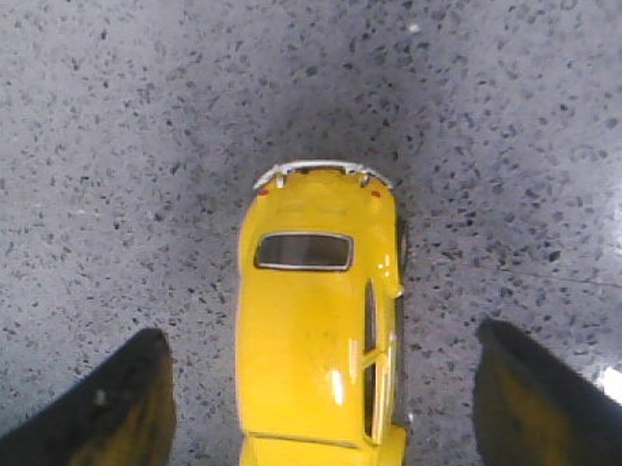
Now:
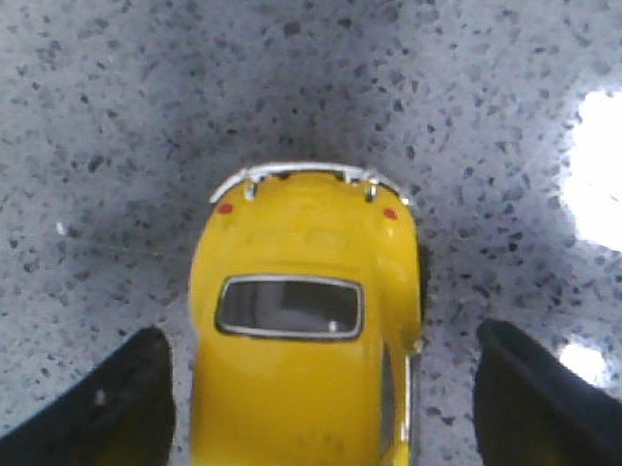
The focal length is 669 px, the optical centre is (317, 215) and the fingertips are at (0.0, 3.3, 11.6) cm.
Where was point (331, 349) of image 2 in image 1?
[329, 276]
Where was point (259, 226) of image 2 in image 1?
[286, 202]
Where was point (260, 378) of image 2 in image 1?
[282, 295]
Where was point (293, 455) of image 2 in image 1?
[302, 344]
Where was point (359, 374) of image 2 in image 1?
[348, 293]
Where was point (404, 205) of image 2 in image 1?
[388, 189]
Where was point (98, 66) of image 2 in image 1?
[179, 99]
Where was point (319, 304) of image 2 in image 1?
[322, 248]
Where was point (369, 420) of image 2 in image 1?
[355, 324]
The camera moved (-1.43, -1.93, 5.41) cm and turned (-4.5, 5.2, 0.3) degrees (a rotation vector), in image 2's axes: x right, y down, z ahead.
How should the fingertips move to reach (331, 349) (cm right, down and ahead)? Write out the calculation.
Match in image 1: (329, 276)
Lens distortion: small
Corrected for the turn = (329, 276) rotated by (4.5, -5.2, -0.3) degrees = (268, 223)
Shift in y = 223 - 349 = -126 px
Pixels from centre = 223 - 215 = 8 px
Depth = (focal length · move down - pixels from centre · move ahead) / shift = (669 · (-1.93) - 8 · 5.41) / (-126) = (-1291.17 - 43.28) / (-126) = -1334.45 / (-126) = 10.6 cm
Right of the camera = (x - centre x) · depth / focal length = (331 - 317) · 10.6 / 669 = 0.2 cm
Down from the camera = (y - centre y) · depth / focal length = (349 - 215) · 10.6 / 669 = 2.1 cm
Offset = (right, down, depth) - fingertips = (0.2, 2.1, 10.6) - (0.0, 3.3, 11.6) = (0.2, -1.2, -1.0) cm
Would the fingertips close on that exact spot? maybe
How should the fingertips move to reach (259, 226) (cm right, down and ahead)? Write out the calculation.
Match in image 1: (286, 202)
Lens distortion: small
Corrected for the turn = (286, 202) rotated by (4.5, -5.2, -0.3) degrees = (224, 149)
Shift in y = 149 - 226 = -77 px
Pixels from centre = 149 - 215 = -66 px
Depth = (focal length · move down - pixels from centre · move ahead) / shift = (669 · (-1.93) - (-66) · 5.41) / (-77) = (-1291.17 - (-357.06)) / (-77) = -934.11 / (-77) = 12.1 cm
Right of the camera = (x - centre x) · depth / focal length = (259 - 317) · 12.1 / 669 = -1.0 cm
Down from the camera = (y - centre y) · depth / focal length = (226 - 215) · 12.1 / 669 = 0.2 cm
Offset = (right, down, depth) - fingertips = (-1.0, 0.2, 12.1) - (0.0, 3.3, 11.6) = (-1.0, -3.1, 0.5) cm
Would the fingertips close on that exact spot? no
